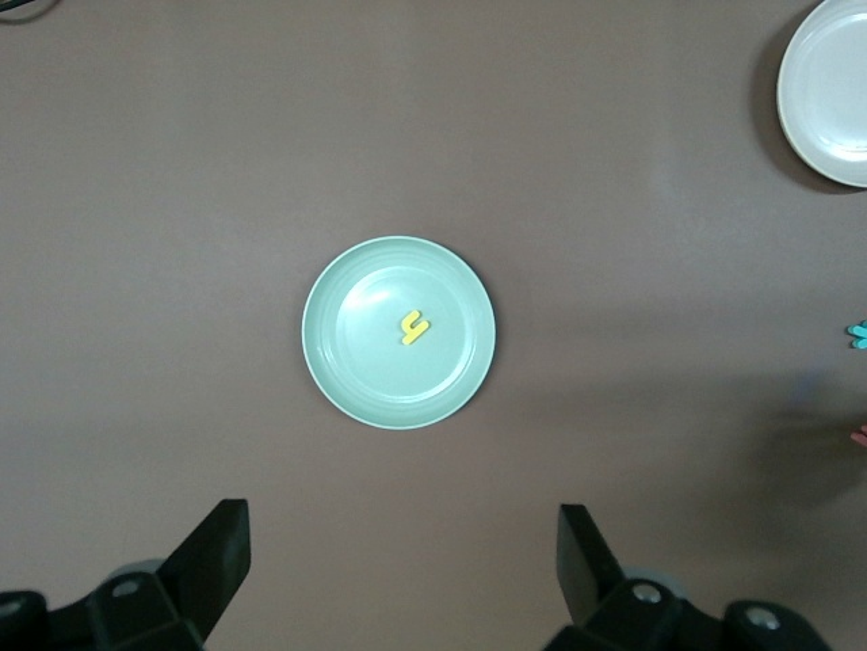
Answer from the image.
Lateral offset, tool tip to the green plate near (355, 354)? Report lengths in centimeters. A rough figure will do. Left by 8 centimeters.
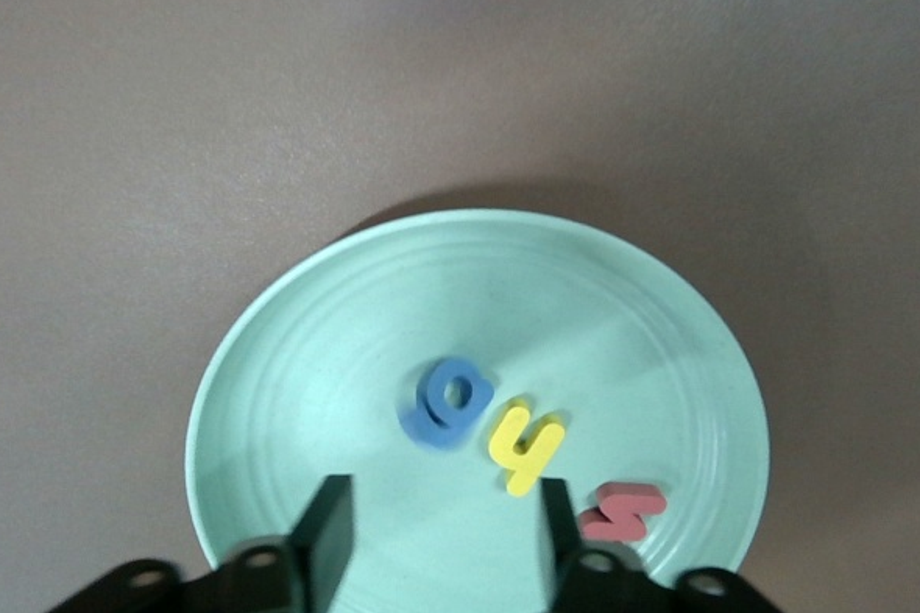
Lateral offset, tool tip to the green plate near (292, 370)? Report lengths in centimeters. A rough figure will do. Left by 6 centimeters.
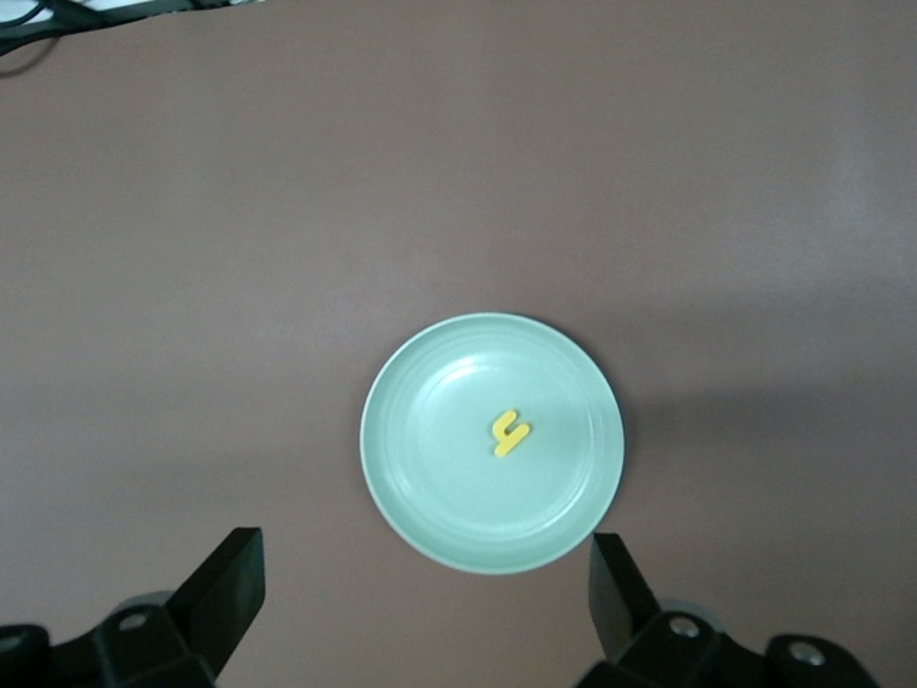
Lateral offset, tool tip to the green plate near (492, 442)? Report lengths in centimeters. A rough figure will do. Right by 3 centimeters.
